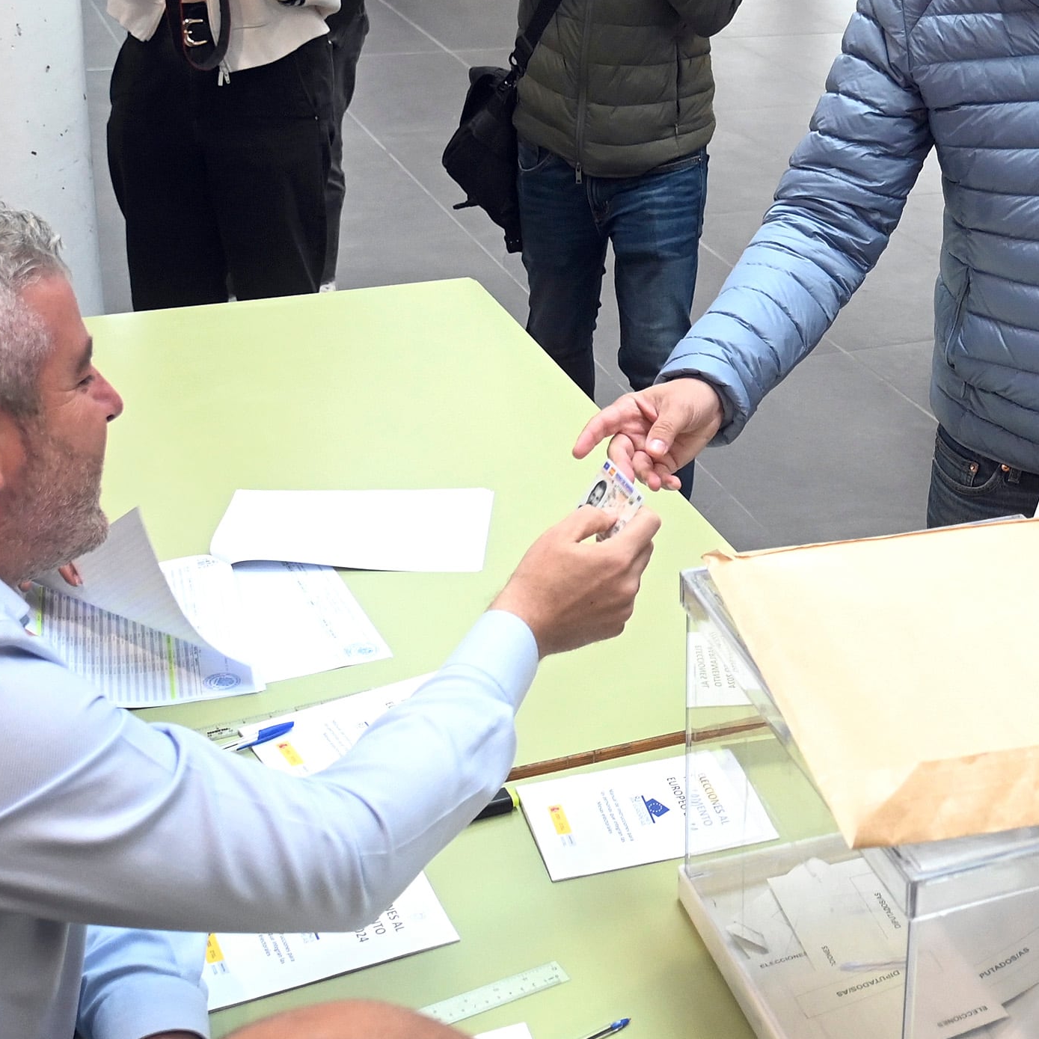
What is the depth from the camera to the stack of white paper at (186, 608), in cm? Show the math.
Edge pixels: (45, 574), (352, 664)
Physical size across the line of sight: about 33.6 cm
Size in the image = sqrt((352 - 45)^2 + (664 - 574)^2) = 320 px
Focal length: about 1770 px
Depth = focal length * physical size / size in the image = 1770 * 33.6 / 320 = 185.8 cm
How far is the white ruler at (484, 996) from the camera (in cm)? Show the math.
Edge pixels: (428, 1017), (564, 969)
Physical size across the line of sight: about 11.5 cm
Size in the image = sqrt((564 - 428)^2 + (1017 - 969)^2) = 144 px
Depth = focal length * physical size / size in the image = 1770 * 11.5 / 144 = 141.4 cm
